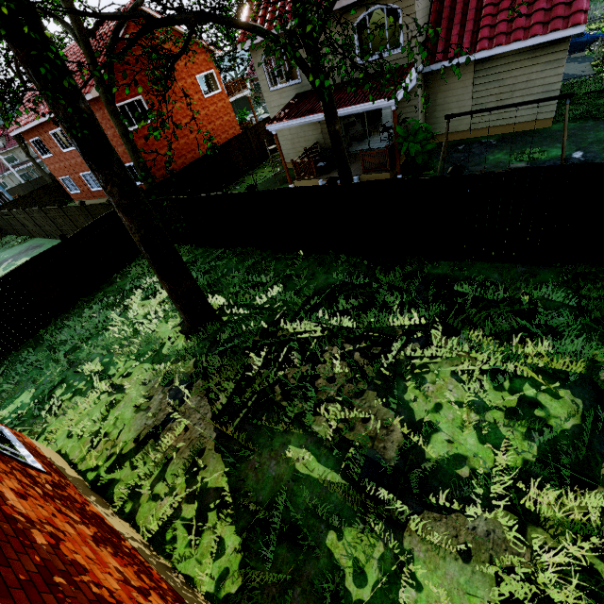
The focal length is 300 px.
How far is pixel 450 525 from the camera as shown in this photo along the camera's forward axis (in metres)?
4.22

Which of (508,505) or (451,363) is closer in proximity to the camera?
(508,505)

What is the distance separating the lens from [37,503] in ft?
11.9

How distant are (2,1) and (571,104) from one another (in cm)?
1952

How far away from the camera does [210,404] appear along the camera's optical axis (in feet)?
22.9

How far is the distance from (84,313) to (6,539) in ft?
37.7

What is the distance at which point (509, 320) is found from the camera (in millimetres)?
6285

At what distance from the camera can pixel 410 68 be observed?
12.2 meters

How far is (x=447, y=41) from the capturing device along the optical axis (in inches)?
490

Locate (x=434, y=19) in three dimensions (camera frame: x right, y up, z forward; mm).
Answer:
(5553, 11838, 12648)

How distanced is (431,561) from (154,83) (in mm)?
24657

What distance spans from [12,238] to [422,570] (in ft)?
119

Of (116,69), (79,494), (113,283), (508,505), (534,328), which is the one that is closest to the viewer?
(508,505)

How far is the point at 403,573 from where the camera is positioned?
4000mm

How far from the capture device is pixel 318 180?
15.0 m

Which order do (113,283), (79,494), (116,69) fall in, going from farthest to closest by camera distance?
(116,69) > (113,283) > (79,494)

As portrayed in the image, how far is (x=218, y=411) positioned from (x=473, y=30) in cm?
1660

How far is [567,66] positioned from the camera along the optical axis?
1841 cm

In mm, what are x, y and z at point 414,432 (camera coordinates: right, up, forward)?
(1963, -2276, 5258)

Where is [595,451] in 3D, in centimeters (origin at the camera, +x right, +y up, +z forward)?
(400, -204, 411)

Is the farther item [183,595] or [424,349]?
[424,349]

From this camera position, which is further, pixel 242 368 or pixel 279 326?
pixel 279 326

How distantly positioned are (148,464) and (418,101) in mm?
16380
